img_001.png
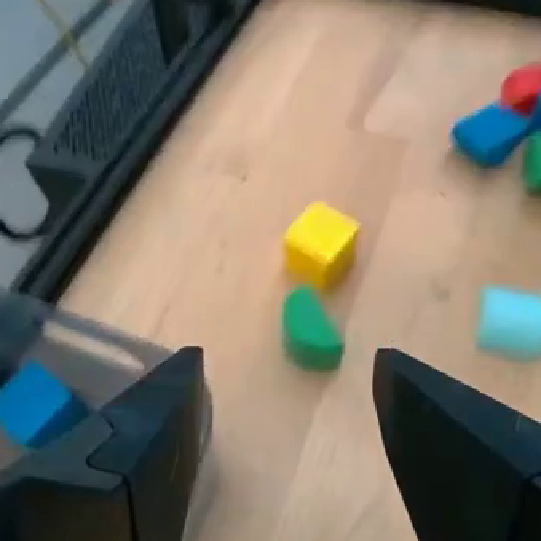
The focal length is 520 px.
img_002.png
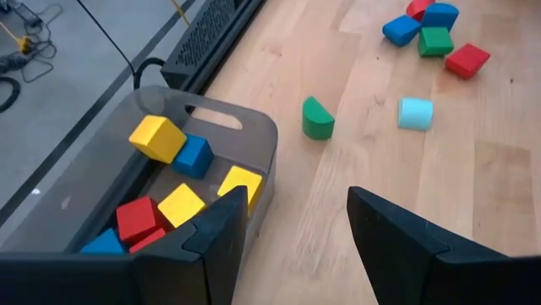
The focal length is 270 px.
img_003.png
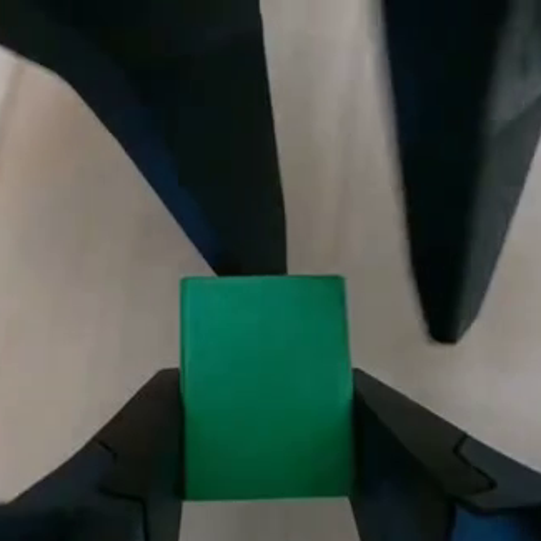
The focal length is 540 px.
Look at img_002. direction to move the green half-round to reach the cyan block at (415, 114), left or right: right
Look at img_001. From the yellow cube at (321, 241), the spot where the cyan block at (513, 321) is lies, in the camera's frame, 9 cm right, 4 cm down and 2 cm back.
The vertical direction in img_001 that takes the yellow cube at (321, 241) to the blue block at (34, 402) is down.
